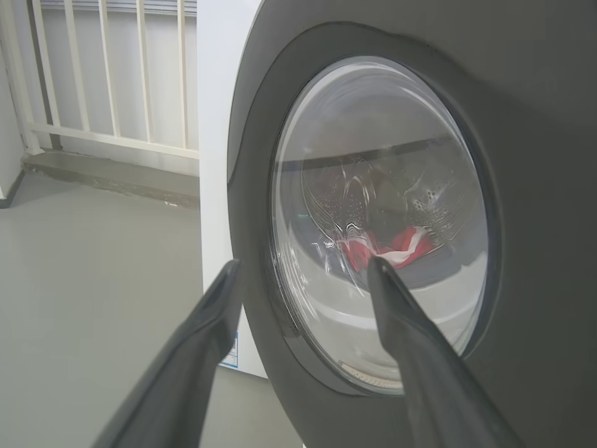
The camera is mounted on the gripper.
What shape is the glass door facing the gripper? round
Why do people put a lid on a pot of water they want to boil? to keep the heat in
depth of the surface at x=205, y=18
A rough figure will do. 41 cm
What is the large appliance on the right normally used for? washing clothes
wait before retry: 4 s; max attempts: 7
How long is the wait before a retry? 4 s
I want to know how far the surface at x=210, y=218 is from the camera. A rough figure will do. 52 cm
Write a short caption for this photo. Gripper facing a front-loading washing machine
